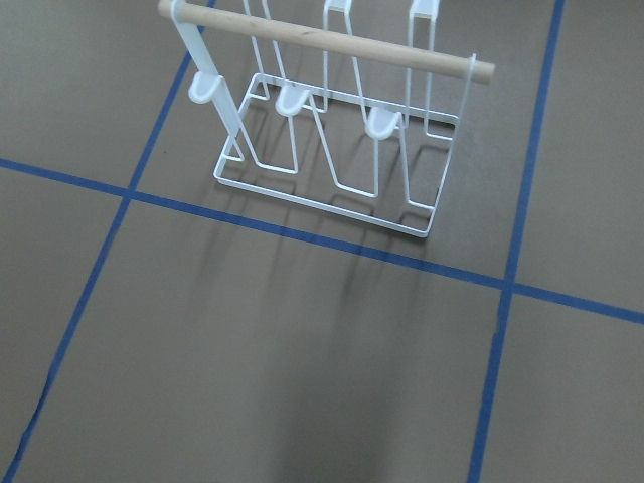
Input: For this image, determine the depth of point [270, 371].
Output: 42.9 centimeters.
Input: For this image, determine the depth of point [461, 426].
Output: 39.6 centimeters.
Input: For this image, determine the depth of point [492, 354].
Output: 41.1 centimeters.
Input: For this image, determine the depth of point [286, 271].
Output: 45.8 centimeters.
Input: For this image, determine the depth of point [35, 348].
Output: 46.4 centimeters.
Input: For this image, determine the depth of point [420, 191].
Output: 46.6 centimeters.
